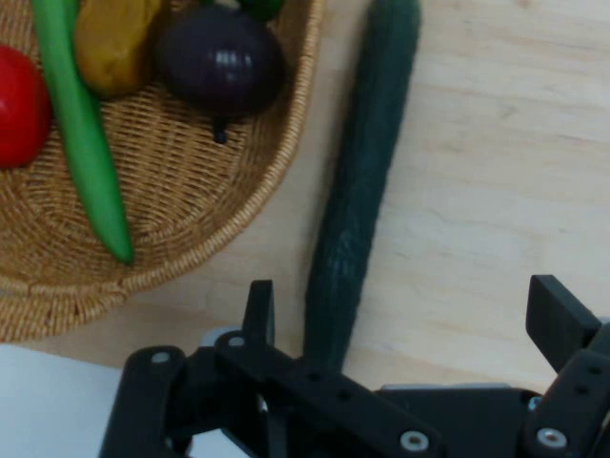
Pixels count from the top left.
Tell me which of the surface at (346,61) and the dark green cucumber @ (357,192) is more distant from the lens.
The surface at (346,61) sits farther back.

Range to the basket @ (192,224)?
It's 384 mm away.

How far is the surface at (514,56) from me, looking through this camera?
The depth is 410 mm.

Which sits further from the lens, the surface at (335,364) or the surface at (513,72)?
The surface at (513,72) is deeper.

